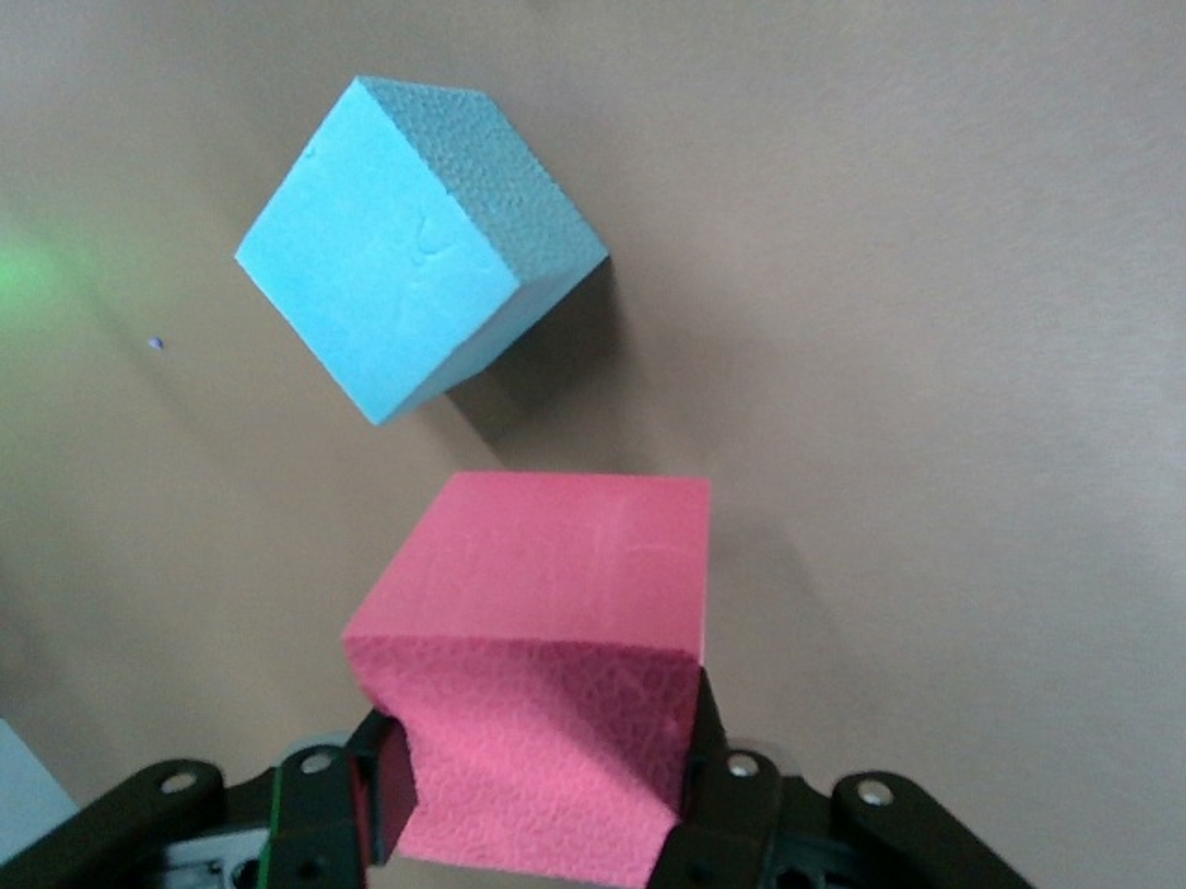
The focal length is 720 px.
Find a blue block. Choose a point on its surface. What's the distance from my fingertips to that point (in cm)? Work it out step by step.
Where the fingertips would meet: pixel (553, 723), depth ≈ 16.4 cm
Blue block: pixel (417, 239), depth ≈ 16.2 cm
Forward = object depth - fingertip depth = 16.2 - 16.4 = -0.2 cm
Right of the fingertips ≈ -3.1 cm
Down from the fingertips ≈ -11.0 cm
Straight-line distance = √(forward² + right² + down²) = √((-0.2)² + (-3.1)² + (-11.0)²) = 11.4 cm
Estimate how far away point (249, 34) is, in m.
0.224
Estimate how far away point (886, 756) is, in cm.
24.2
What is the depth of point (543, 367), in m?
0.232
